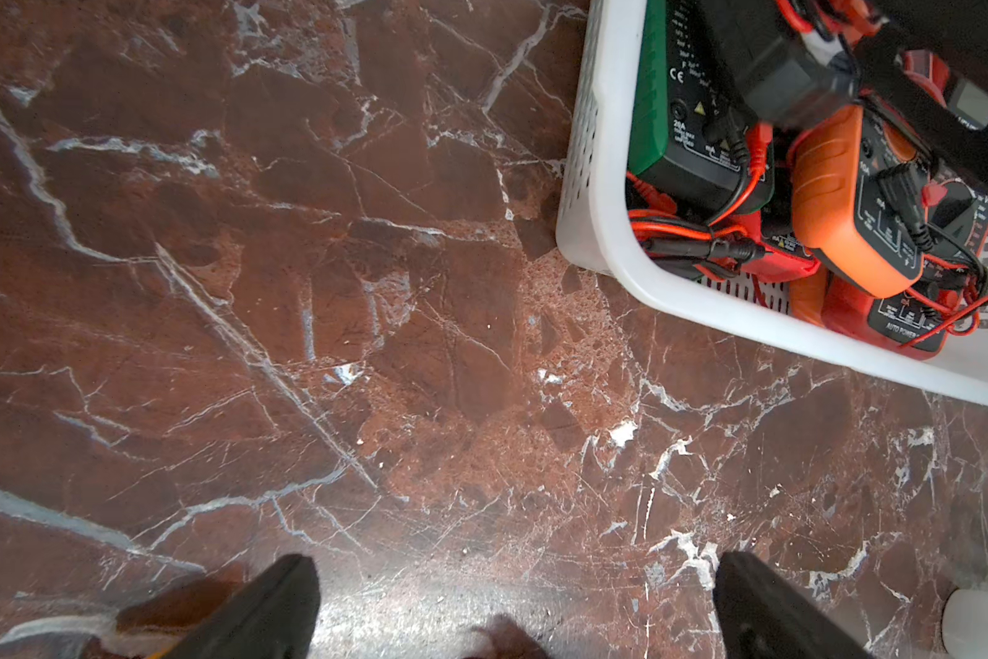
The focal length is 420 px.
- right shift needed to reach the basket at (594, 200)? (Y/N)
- Y
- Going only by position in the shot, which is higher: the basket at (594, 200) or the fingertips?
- the basket at (594, 200)
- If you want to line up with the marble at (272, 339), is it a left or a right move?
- left
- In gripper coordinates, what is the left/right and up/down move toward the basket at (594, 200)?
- right by 1.1 in and up by 2.5 in
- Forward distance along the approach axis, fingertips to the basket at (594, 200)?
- 3.3 in
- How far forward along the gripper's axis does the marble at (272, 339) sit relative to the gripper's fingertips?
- 4.3 in
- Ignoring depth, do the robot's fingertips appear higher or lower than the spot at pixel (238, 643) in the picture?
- higher
